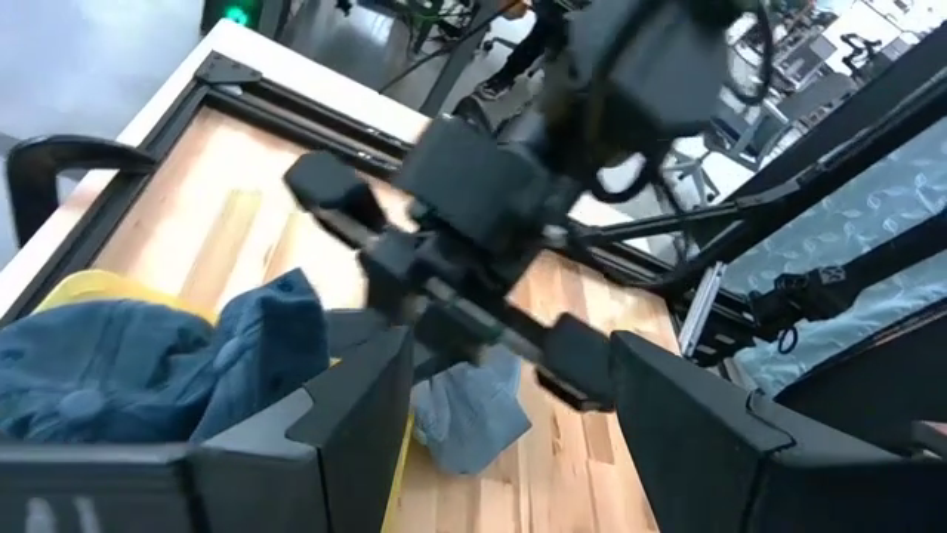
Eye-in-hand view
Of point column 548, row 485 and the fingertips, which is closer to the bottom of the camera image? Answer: point column 548, row 485
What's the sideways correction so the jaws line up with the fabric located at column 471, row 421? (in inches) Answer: 0.6 in to the left
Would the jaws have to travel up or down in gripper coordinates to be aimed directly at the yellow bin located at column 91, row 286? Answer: down
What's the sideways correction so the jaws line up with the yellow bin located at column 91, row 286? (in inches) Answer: 10.6 in to the left
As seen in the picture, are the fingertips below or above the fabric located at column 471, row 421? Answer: above
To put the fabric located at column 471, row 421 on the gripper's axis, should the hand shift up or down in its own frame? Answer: down
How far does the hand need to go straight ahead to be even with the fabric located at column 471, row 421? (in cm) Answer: 26.6 cm
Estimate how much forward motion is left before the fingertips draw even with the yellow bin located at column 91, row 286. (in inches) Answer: 7.8 in
